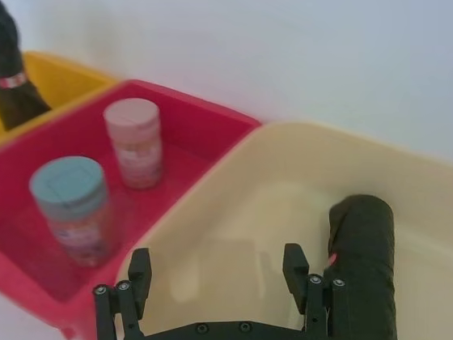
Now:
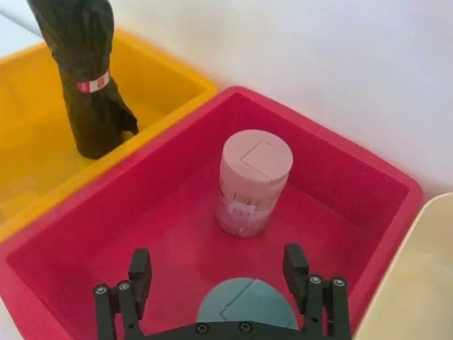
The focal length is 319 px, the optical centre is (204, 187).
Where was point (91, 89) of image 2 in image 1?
[9, 85]
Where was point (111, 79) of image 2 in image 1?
[28, 81]
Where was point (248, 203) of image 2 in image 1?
[129, 149]
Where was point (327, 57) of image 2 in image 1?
[182, 44]
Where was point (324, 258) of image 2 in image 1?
hidden
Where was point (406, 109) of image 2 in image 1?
[241, 71]
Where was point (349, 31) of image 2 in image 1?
[188, 22]
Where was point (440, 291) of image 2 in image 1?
[298, 208]
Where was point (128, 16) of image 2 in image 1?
[50, 42]
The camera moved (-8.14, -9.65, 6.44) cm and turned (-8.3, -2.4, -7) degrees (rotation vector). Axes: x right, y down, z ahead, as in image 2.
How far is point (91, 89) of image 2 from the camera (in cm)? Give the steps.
In image 1: (9, 85)
Lens distortion: small
Without the rotation = (9, 85) rotated by (8.3, 2.4, 7) degrees = (32, 11)
Parallax in y = 11 - 89 = -78 px
Pixels from centre = 11 - 187 = -176 px
Depth = (focal length * move down - pixels from centre * move ahead) / parallax = (319 * (-9.65) - (-176) * 6.44) / (-78) = (-3078.35 - (-1133.44)) / (-78) = -1944.91 / (-78) = 24.9 cm
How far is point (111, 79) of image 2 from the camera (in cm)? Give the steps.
In image 1: (28, 81)
Lens distortion: small
Without the rotation = (28, 81) rotated by (8.3, 2.4, 7) degrees = (52, 8)
Parallax in y = 8 - 79 = -71 px
Pixels from centre = 8 - 187 = -179 px
Depth = (focal length * move down - pixels from centre * move ahead) / parallax = (319 * (-9.65) - (-179) * 6.44) / (-71) = (-3078.35 - (-1152.76)) / (-71) = -1925.59 / (-71) = 27.1 cm
